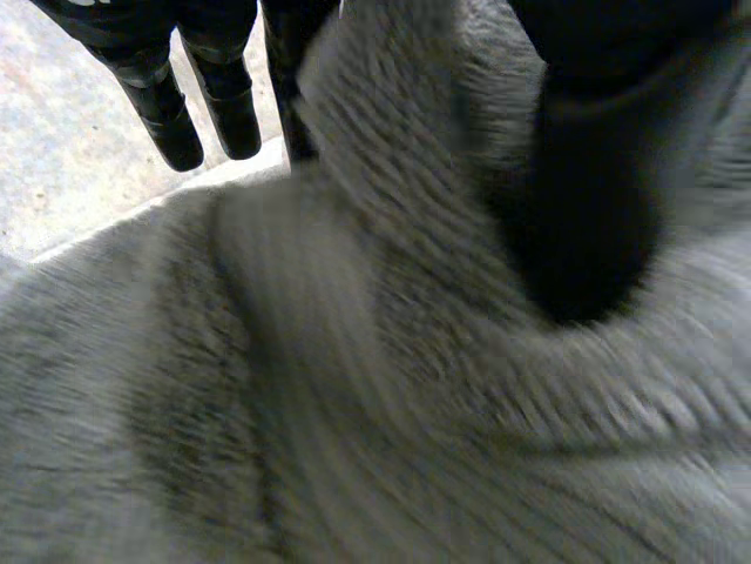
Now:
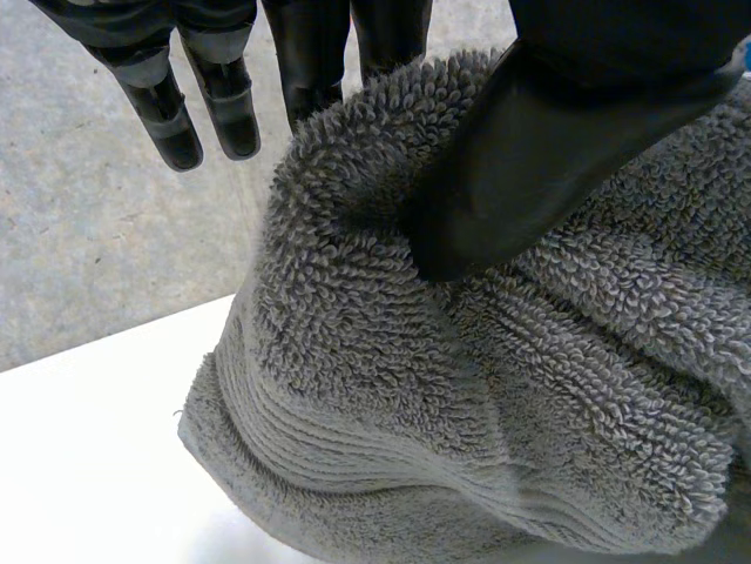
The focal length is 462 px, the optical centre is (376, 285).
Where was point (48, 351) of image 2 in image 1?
out of view
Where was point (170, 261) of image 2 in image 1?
[56, 161]
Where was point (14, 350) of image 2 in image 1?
out of view
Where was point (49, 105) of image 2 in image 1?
out of view
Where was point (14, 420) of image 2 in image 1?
out of view
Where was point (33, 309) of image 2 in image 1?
out of view
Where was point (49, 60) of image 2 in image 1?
out of view
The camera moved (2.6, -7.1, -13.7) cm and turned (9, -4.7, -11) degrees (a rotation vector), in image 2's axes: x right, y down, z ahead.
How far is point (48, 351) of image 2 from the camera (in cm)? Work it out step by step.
Match in image 1: out of view, so can't triangulate
Estimated depth ≈ 58.1 cm
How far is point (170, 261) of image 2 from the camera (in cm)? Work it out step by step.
Match in image 1: (56, 161)
Lens distortion: small
With the camera's turn undone = (56, 161) rotated by (-9, 4.7, 11) degrees = (139, 190)
Disparity in y = 190 - 261 = -71 px
Pixels from centre = 190 - 285 = -95 px
Depth = (focal length × move down - pixels from centre × move ahead) / disparity = (462 × (-7.1) - (-95) × (-13.7)) / (-71) = (-3280.2 - 1301.5) / (-71) = -4581.7 / (-71) = 64.5 cm
